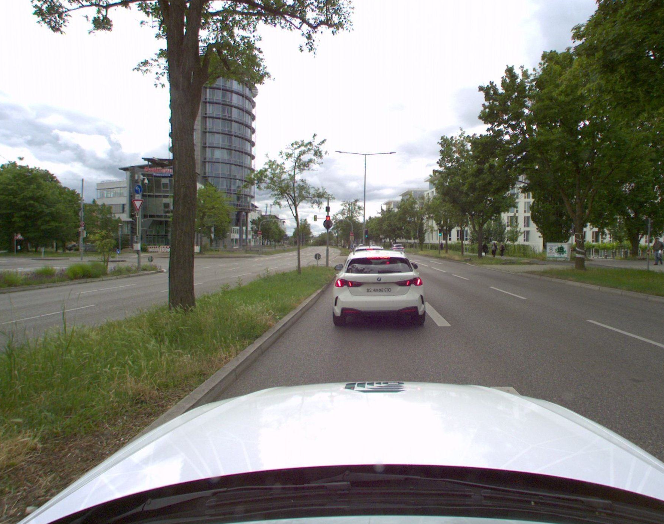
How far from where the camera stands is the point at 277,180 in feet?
48.9

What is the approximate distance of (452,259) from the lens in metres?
33.0

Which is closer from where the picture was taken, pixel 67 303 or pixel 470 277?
pixel 67 303

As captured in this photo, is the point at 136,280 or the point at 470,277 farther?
the point at 136,280

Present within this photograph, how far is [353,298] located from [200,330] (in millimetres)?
2538

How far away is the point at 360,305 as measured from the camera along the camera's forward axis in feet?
21.5

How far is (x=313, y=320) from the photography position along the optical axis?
7.67 meters

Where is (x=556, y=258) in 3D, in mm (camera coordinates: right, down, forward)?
(18466, -263, 27867)

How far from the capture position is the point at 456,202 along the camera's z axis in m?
32.6

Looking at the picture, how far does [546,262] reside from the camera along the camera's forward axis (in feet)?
86.2

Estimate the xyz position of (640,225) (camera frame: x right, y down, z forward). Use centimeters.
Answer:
(2532, -289, 2707)

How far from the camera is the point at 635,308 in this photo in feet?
25.7

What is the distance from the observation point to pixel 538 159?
55.9ft

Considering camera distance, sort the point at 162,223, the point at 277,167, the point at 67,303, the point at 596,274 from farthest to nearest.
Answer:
the point at 162,223 → the point at 277,167 → the point at 596,274 → the point at 67,303

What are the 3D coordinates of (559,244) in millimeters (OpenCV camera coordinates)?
(18608, -1414, 27685)

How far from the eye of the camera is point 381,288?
666cm

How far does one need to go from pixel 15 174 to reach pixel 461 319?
63.7 m

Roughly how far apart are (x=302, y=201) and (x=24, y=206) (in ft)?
175

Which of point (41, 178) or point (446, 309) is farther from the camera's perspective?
point (41, 178)

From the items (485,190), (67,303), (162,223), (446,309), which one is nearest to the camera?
(446,309)

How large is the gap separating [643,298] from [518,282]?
4.79 m

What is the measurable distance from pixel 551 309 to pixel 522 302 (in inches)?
44.3

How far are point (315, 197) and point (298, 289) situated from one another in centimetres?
608
